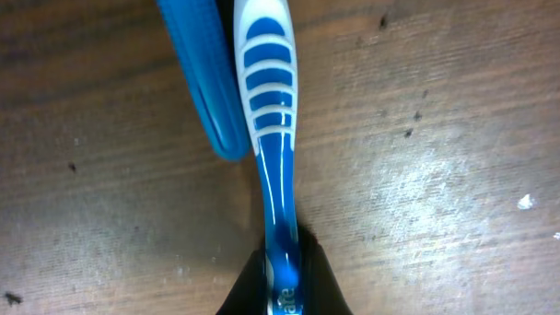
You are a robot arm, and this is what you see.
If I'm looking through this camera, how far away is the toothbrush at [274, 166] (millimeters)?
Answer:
Somewhere near 73 mm.
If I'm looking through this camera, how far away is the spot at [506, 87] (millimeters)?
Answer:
Somewhere near 78 mm.
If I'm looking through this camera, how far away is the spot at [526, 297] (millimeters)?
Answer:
Somewhere near 107 mm.
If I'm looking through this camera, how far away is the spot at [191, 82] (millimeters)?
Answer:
Somewhere near 69 mm.
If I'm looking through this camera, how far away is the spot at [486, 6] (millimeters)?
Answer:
Somewhere near 70 mm.
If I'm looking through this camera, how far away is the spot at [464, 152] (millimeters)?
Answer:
Somewhere near 84 mm.
